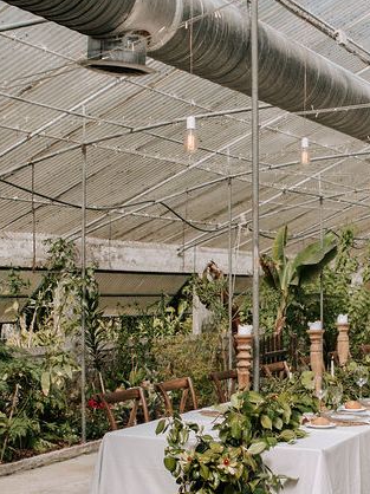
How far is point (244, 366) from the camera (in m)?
4.566
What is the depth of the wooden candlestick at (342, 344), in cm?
587.5
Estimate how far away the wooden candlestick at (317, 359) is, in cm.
521.1
